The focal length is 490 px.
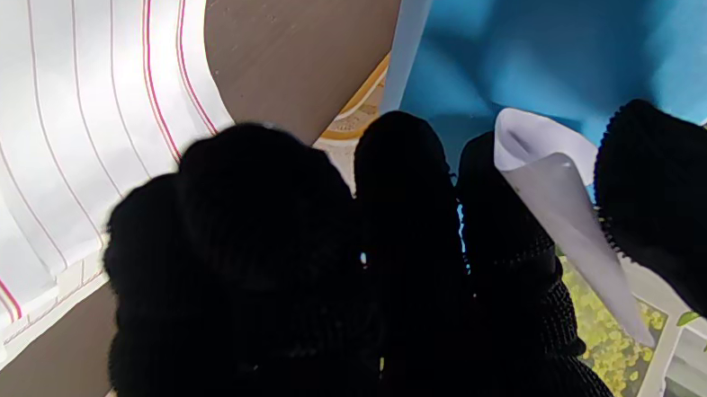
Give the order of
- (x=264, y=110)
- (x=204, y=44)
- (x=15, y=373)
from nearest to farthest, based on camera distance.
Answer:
(x=204, y=44) → (x=15, y=373) → (x=264, y=110)

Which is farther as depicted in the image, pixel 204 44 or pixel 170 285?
pixel 204 44

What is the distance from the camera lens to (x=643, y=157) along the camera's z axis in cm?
7.0

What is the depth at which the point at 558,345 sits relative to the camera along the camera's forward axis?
4.18 inches

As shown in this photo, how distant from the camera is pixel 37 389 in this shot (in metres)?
0.37

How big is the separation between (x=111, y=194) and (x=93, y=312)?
0.17 metres

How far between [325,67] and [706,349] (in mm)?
465

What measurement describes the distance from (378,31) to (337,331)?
545 millimetres

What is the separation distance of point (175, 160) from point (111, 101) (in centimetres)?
4.2

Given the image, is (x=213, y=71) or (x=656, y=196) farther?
(x=213, y=71)

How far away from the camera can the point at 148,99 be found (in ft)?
0.80

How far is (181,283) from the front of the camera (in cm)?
7.3

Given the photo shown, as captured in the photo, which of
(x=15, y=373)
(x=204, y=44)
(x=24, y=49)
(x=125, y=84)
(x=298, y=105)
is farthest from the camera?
(x=298, y=105)

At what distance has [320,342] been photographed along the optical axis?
71 millimetres

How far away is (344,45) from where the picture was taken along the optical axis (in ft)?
1.61

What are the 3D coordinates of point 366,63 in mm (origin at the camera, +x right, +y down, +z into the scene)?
(18, -167, 605)

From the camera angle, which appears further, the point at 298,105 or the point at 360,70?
the point at 360,70

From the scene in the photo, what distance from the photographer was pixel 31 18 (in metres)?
0.18

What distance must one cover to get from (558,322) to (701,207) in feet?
0.18

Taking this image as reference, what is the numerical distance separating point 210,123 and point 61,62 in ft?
0.30

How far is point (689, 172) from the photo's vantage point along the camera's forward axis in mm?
65

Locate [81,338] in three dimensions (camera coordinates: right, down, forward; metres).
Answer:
(-0.191, 0.099, 0.378)

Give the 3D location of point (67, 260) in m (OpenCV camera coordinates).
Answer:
(-0.115, 0.025, 0.216)
